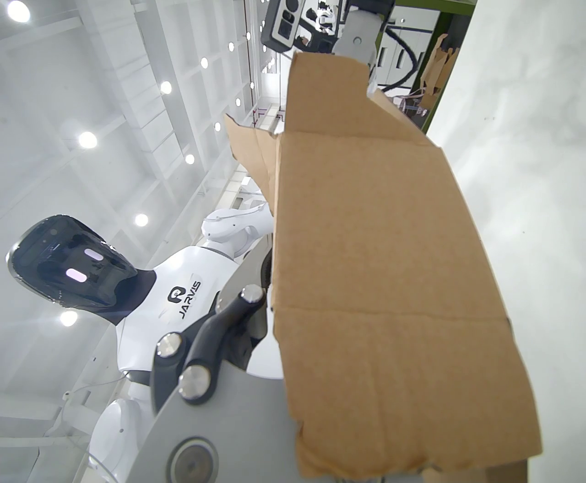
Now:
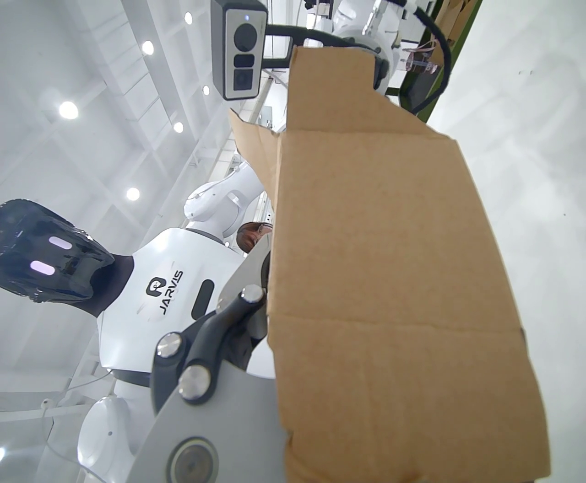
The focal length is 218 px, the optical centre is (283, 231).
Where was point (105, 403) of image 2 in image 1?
[118, 403]
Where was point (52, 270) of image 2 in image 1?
[84, 277]
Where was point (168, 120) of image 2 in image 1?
[180, 152]
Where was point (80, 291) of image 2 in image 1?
[105, 299]
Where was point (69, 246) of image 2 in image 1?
[101, 257]
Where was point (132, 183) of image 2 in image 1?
[142, 210]
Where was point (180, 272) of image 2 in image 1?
[198, 283]
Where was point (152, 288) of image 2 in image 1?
[173, 295]
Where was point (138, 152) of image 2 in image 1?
[150, 181]
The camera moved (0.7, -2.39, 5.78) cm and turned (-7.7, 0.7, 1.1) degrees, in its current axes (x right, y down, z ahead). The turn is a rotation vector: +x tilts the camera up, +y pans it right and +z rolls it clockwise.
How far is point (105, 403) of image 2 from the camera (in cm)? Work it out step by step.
Same point in image 1: (118, 403)
Lens distortion: too large to triangulate
Depth by eye: about 32.6 cm
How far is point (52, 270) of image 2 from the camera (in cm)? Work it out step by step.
Same point in image 1: (84, 277)
Lens distortion: too large to triangulate
Depth by eye: about 35.6 cm
